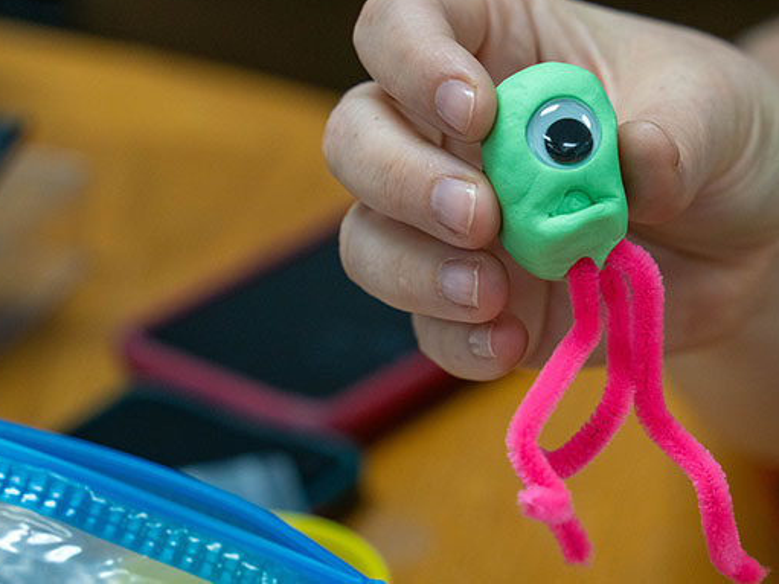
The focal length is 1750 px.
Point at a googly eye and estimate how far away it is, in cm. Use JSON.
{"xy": [563, 133], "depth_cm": 36.6}
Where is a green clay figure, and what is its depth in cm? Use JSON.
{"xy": [557, 170], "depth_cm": 36.4}
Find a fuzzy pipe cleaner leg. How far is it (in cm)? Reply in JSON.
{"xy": [543, 406], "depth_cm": 36.9}
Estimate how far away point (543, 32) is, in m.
0.47
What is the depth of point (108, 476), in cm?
38.9
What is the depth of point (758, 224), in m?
0.50
